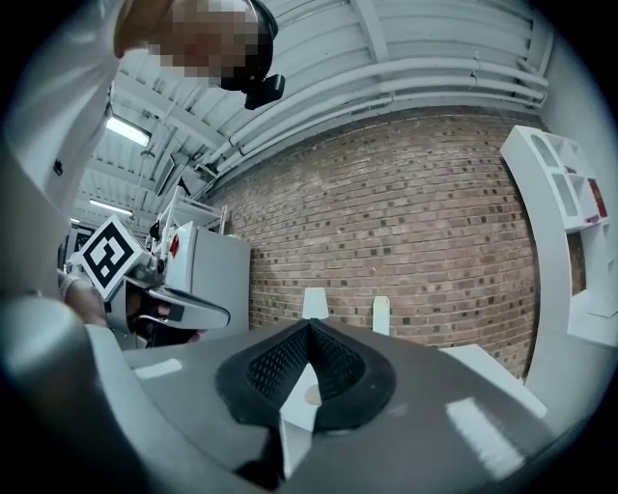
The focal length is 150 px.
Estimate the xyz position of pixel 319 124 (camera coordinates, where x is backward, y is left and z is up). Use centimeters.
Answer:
(-122.0, -9.3, 121.7)

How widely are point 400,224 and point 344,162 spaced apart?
0.646 m

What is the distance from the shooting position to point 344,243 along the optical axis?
93.2cm

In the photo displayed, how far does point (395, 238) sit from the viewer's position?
0.789m

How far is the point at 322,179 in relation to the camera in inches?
43.61

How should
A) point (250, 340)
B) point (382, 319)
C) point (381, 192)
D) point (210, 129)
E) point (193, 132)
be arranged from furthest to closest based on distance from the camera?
point (210, 129) → point (193, 132) → point (381, 192) → point (382, 319) → point (250, 340)

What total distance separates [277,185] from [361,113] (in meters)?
1.087

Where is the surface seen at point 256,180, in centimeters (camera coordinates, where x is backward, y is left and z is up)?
(-152.4, 60.7, 73.8)

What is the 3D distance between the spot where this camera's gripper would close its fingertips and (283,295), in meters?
1.042

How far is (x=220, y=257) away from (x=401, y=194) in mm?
1302

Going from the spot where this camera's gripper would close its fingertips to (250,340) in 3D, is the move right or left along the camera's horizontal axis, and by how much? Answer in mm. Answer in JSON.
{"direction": "left", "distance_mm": 27}

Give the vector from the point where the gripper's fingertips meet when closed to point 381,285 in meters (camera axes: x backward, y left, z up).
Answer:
(-0.673, -0.423, -0.174)

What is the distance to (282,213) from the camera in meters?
1.232

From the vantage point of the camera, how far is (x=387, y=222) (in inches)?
32.51

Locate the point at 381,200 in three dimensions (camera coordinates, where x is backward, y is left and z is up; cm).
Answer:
(-86.4, -46.4, 29.5)

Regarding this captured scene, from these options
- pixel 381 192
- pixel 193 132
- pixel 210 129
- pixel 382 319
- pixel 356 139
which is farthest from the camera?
pixel 210 129

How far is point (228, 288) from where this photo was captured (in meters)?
0.993

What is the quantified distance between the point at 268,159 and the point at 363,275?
5.138ft

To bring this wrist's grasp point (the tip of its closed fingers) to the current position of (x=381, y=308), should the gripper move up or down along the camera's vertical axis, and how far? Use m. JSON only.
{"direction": "down", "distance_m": 0.209}

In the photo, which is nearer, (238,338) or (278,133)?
(238,338)

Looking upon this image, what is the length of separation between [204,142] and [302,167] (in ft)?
4.317

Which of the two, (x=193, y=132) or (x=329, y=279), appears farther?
(x=193, y=132)

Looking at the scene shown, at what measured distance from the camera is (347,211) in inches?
37.90

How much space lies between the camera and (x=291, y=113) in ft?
3.555

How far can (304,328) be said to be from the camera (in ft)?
0.320

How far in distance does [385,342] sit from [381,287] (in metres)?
0.822

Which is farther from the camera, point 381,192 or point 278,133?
point 278,133
